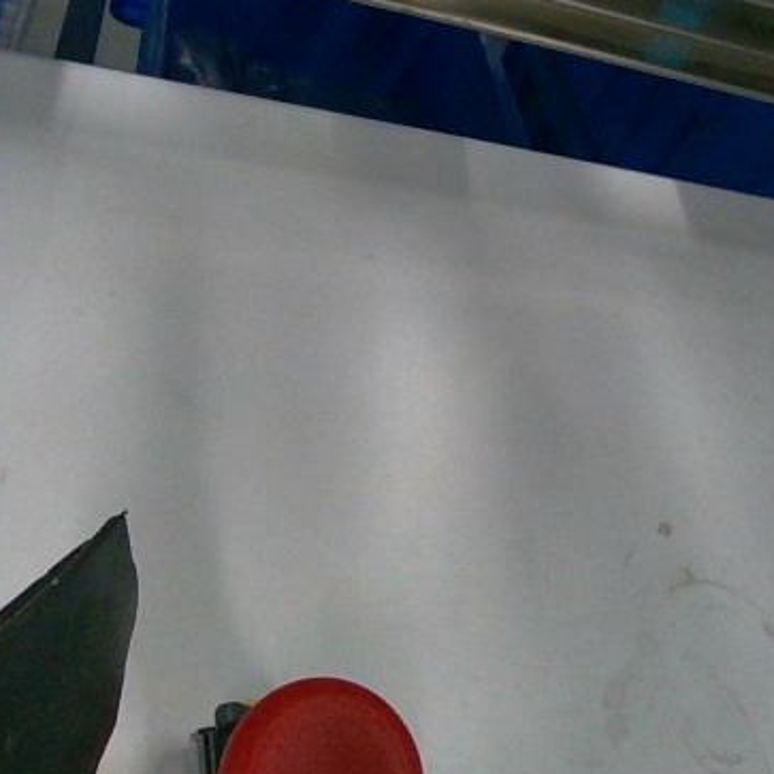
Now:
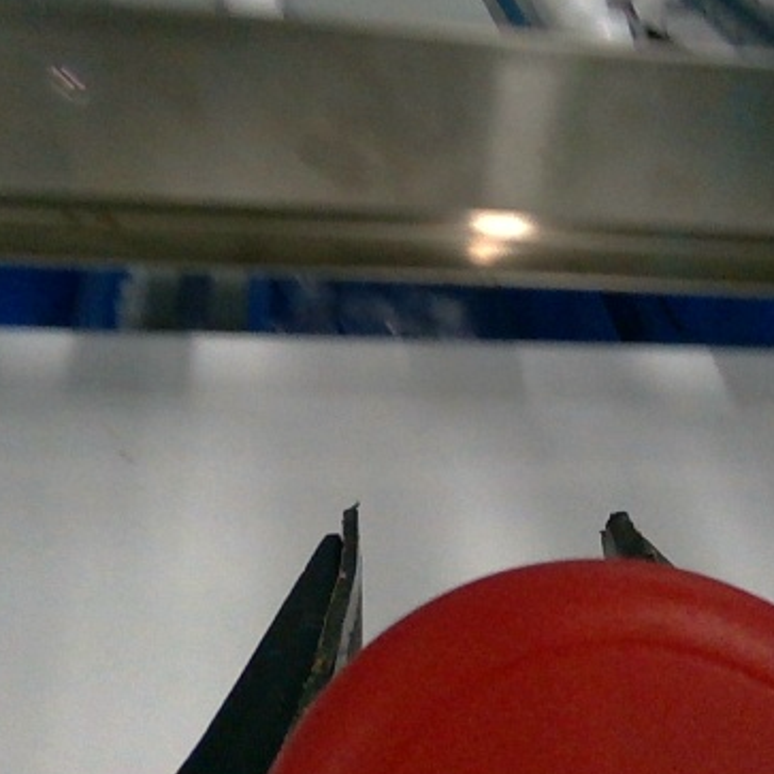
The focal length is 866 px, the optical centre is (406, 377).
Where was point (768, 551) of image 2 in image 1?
[716, 397]
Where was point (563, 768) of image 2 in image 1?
on the gripper
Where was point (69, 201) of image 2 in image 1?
out of view
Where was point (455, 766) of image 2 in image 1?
out of view
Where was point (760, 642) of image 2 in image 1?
on the gripper
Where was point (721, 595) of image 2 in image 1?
on the gripper
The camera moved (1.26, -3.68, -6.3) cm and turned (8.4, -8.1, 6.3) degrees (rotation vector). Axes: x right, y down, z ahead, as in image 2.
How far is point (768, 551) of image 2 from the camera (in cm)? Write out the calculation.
Match in image 1: (716, 397)
Lens distortion: small
With the camera's turn undone = (716, 397) rotated by (-8.4, 8.1, -6.3) degrees = (875, 487)
Parallax in x = 875 - 768 = 107 px
Pixels from centre = 875 - 406 = 469 px
Depth = (focal length · move right - pixels from centre · move ahead) / parallax = (866 · 1.26 - 469 · (-6.3)) / 107 = (1091.16 - (-2954.7)) / 107 = 4045.86 / 107 = 37.8 cm
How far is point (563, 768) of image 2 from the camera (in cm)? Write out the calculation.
Match in image 1: it moves with the camera, so can't triangulate
Depth by eye ≈ 5.8 cm
